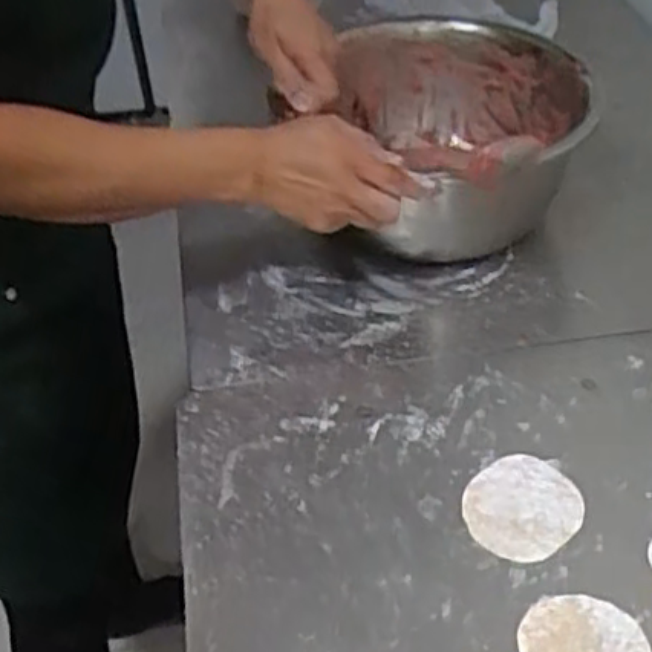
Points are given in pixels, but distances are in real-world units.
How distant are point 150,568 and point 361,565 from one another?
975 mm

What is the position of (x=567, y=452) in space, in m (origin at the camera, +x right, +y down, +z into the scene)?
(0.176, 0.092, 0.658)

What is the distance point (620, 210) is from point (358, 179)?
32.1 centimetres

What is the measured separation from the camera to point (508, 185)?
29.17 inches

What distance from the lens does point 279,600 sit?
0.58 meters

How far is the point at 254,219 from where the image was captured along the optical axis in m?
0.89

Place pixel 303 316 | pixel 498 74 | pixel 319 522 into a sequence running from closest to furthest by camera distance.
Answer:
pixel 319 522 → pixel 303 316 → pixel 498 74

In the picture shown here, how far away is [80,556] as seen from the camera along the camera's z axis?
934 millimetres

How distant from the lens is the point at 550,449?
661 millimetres

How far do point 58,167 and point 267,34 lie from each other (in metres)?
0.27

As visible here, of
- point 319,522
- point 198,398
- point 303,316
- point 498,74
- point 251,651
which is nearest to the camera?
point 251,651

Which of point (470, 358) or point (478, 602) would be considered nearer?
point (478, 602)

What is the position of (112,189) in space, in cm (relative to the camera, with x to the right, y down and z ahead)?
(-14.7, -9.3, 68.0)

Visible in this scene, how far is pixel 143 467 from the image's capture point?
4.884 feet

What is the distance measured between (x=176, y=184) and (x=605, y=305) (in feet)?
1.20

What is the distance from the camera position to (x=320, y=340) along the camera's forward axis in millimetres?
773

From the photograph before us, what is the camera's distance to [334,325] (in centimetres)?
78.7

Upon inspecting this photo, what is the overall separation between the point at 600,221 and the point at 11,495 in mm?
625

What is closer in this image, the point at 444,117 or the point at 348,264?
the point at 348,264

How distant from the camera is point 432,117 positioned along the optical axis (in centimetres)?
98.7

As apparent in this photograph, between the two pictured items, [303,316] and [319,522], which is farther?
[303,316]

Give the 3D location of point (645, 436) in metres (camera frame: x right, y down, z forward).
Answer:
(0.237, 0.082, 0.666)

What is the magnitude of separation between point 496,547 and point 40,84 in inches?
20.89
